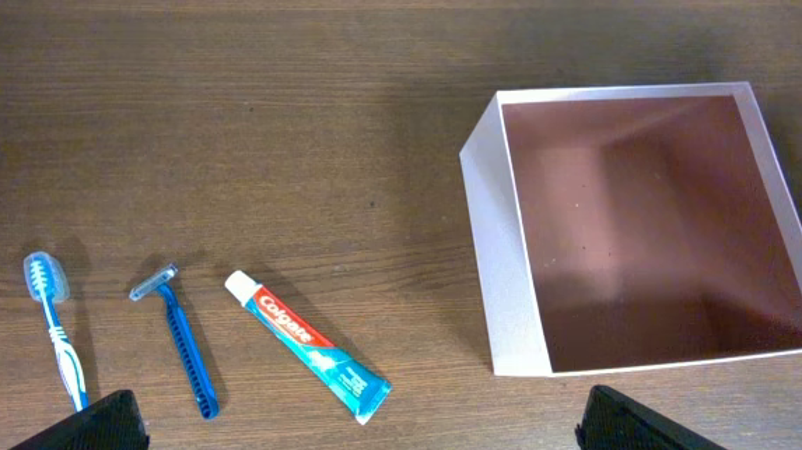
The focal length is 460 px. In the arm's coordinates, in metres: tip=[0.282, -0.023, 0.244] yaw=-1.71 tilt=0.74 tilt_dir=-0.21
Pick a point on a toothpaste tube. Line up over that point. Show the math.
Toothpaste tube: pixel (360, 389)
Where the gripper would land: (343, 393)
Offset right in the picture: about 0.012 m
Offset up in the picture: about 0.003 m
Picture right, in the arm's axes = (cos(yaw), sin(yaw)) = (cos(-1.71), sin(-1.71)) = (-0.139, -0.990)
Picture up, in the arm's axes = (-sin(yaw), cos(yaw)) = (0.990, -0.139)
Move = offset right * picture right + offset up * picture up = 0.012 * (-0.139, -0.990) + 0.003 * (0.990, -0.139) = (0.001, -0.012) m
Goal = tip + move = (0.282, -0.023) + (0.001, -0.012) = (0.283, -0.035) m
Length of the move = sqrt(0.001^2 + (-0.012)^2) = 0.012 m
Lined up before the move (within 0.02 m)? 0.012 < 0.02, so yes
